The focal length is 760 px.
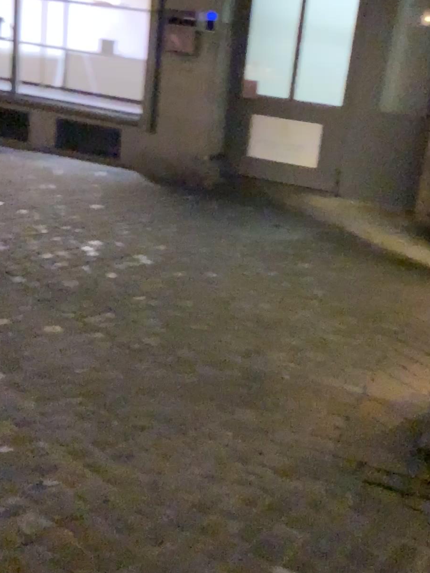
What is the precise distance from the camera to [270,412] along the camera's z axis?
2.92 metres

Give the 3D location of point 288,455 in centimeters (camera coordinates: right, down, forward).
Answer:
(25, 58, 262)

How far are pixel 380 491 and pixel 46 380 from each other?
140 centimetres

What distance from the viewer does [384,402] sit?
121 inches

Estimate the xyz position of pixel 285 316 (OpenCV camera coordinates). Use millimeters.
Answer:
(366, 159, 3973)

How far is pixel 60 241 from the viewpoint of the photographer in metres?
4.96

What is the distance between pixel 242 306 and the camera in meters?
4.10

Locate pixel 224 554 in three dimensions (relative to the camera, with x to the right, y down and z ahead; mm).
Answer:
(27, 737, 2101)

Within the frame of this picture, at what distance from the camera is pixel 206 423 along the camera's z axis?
281 cm

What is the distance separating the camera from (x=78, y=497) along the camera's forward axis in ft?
7.63

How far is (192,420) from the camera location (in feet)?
9.29

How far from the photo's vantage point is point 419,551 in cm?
217

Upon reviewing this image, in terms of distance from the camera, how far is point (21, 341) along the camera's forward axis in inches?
136
